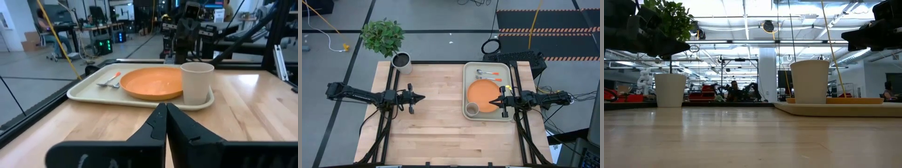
Is it the surface at (69, 52) or the tray at (93, 93) that's closer to the camera?
=> The tray at (93, 93).
Is it the surface at (40, 119) or the surface at (45, 67) that's closer to the camera?
=> The surface at (40, 119).
Is it the surface at (99, 115) or the surface at (147, 74) that's closer to the camera?
=> The surface at (99, 115).
Is it the surface at (65, 17) or the surface at (24, 150) that's closer to the camera?
=> The surface at (24, 150).
what's the real distance the tray at (93, 93) to the surface at (65, 17)
=> 4780 millimetres.
What is the distance between the surface at (45, 67) and the surface at (147, 74), measured point to point?
=> 4449 millimetres.
How far apart, point to point, are the surface at (99, 115) and the surface at (40, 119)?
=> 157 millimetres.
